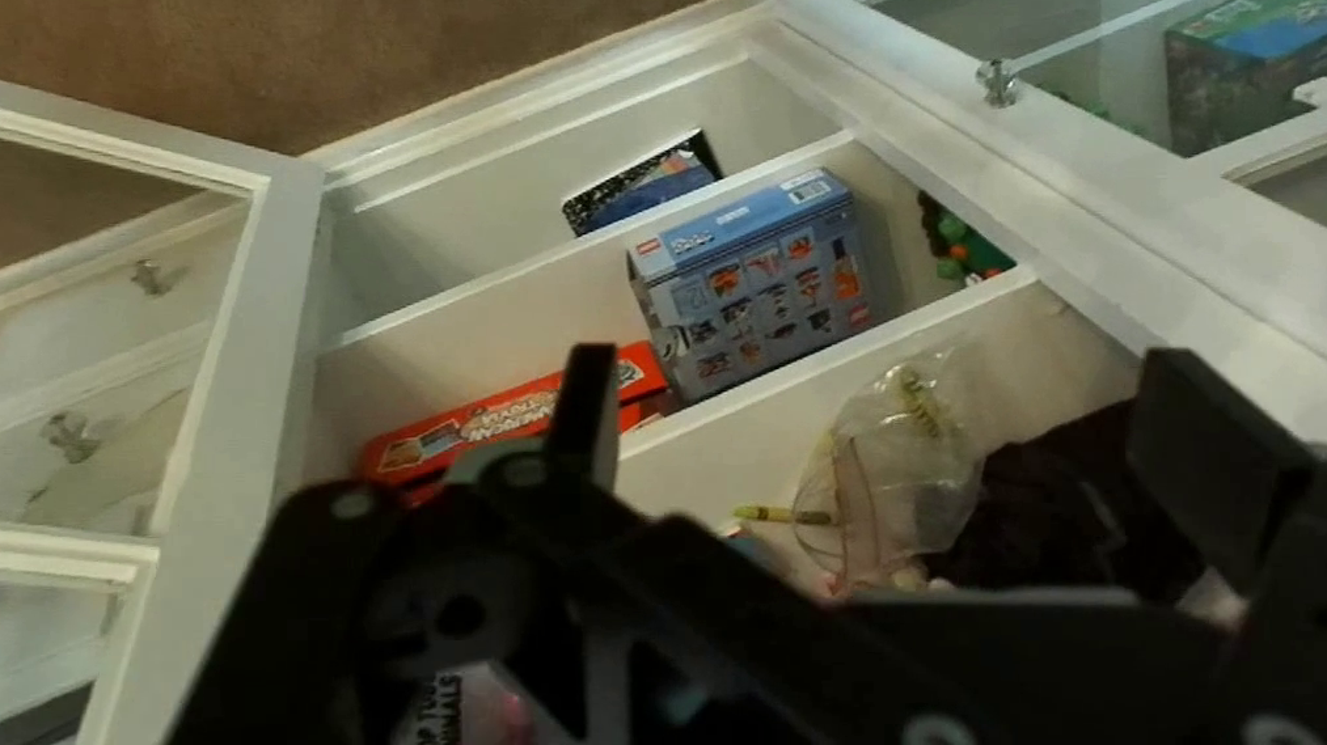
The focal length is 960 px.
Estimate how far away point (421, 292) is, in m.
1.112
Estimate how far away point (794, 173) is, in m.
0.852
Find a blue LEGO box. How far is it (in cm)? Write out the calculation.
Position in the image: (752, 288)
Edge pixels: (652, 328), (860, 240)
Size in the image = √((860 - 652)² + (328 - 240)²) = 226 px
Actual size ≈ 19.5 cm
Distance from the camera = focal length · actual size / size in the image = 960 · 19.5 / 226 = 82.8 cm
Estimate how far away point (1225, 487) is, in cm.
13.2
